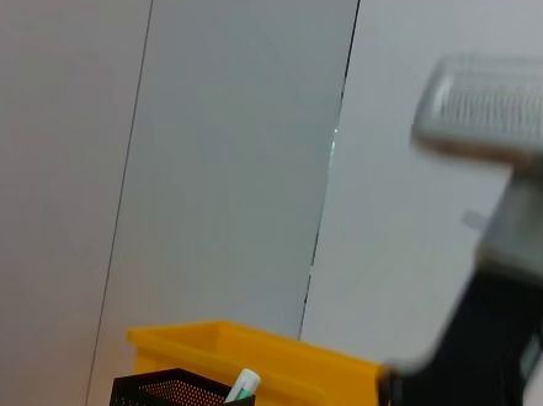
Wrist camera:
Does point <330, 135> lie beyond 2 m of the camera? no
Does point <250, 37> lie beyond 1.9 m of the camera? no
Does point <91, 33> lie beyond 0.4 m of the camera? yes
Does point <386, 81> lie beyond 2 m of the camera? no
Does point <440, 271> lie beyond 0.4 m of the camera? yes
